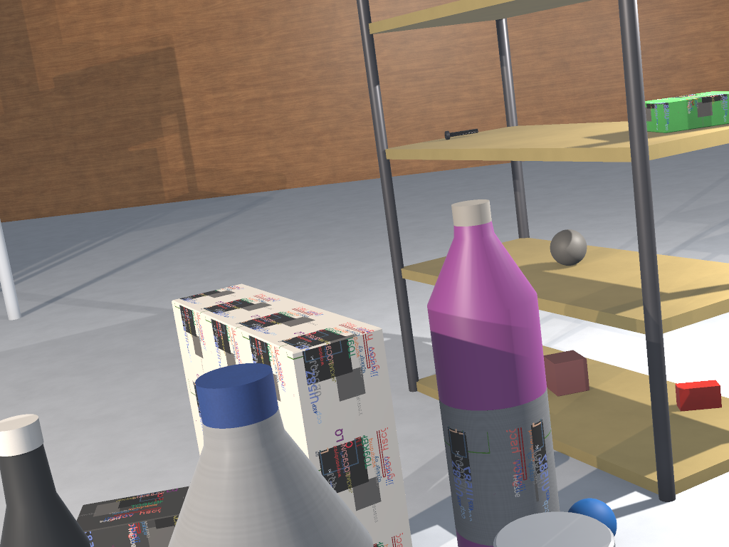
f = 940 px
The distance between the lens and the box located at [688, 112] is 901 millimeters.
The 3D distance between the box located at [688, 112] and the ball located at [568, 247] comes to 241 millimeters.
Of point [89, 305] and the block located at [566, 372], the one nearer the lens is the block located at [566, 372].
Of the pair the ball located at [568, 247] and point [79, 434], the one farther out is point [79, 434].
Of point [157, 484] and point [129, 538], the one with the larger depth is point [157, 484].
Measured from the camera, point [596, 382] is 1173 millimeters away.
The camera sees point [30, 474] at a depth of 606 millimeters.
